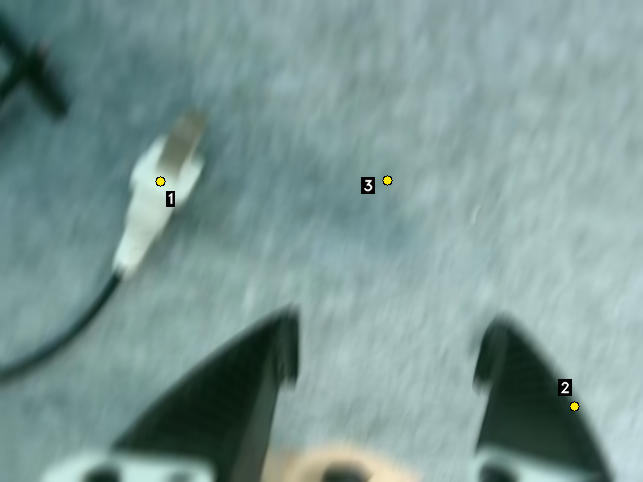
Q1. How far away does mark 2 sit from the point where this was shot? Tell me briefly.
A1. Looking through the camera, mark 2 is about 9.0 cm away.

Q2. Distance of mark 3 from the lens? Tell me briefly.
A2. Measured from the camera, mark 3 is 13.3 cm away.

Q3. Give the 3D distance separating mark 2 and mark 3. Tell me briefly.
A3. Between mark 2 and mark 3, the distance is 7.4 cm.

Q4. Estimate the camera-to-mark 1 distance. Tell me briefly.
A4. Relative to the camera, mark 1 sits at a depth of 11.4 cm.

